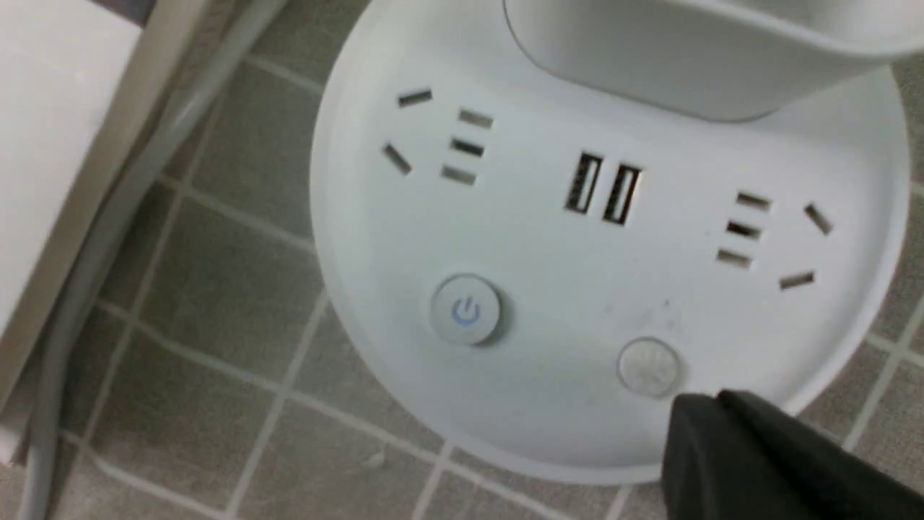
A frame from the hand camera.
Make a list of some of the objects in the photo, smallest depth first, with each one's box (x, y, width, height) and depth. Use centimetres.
white plastic box: [505, 0, 419, 121], 10.2 cm
white round power strip: [311, 0, 599, 483], 14.4 cm
grey cable: [18, 0, 270, 520], 16.5 cm

